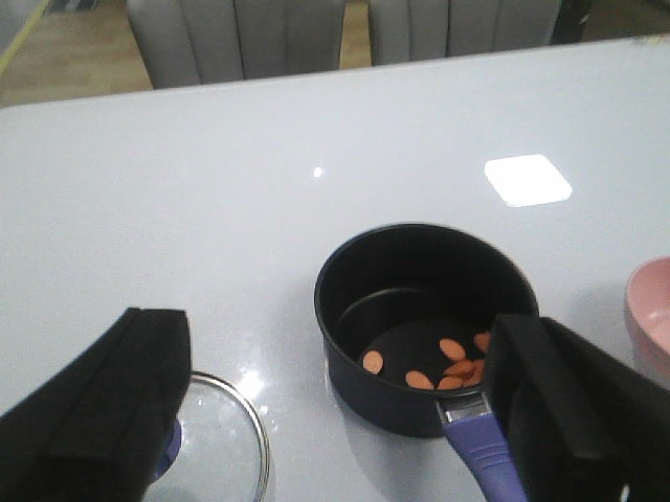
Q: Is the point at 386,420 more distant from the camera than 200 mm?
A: Yes.
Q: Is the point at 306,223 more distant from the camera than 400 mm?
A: Yes.
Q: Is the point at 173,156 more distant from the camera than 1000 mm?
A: No.
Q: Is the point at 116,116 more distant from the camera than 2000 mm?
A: No.
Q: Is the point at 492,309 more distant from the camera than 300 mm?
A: Yes.
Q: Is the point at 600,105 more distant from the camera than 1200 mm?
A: No.
